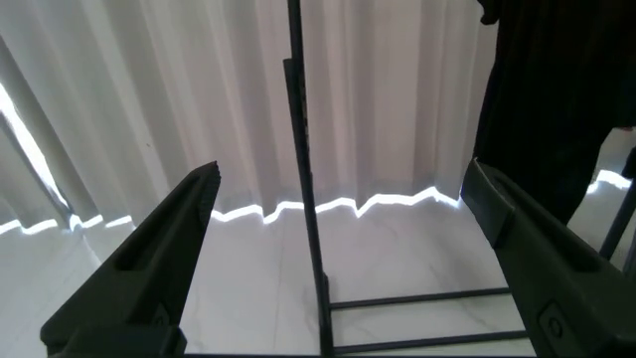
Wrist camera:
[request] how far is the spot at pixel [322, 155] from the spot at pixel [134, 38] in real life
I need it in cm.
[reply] approx. 81.2 cm
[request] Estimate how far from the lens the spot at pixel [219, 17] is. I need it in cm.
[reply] approx. 108.3 cm
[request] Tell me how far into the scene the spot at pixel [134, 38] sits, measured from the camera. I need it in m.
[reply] approx. 1.103 m
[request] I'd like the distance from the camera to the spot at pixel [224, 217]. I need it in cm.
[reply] approx. 138.2 cm
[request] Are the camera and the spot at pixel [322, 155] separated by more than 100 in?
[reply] no
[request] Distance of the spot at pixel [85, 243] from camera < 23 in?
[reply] no
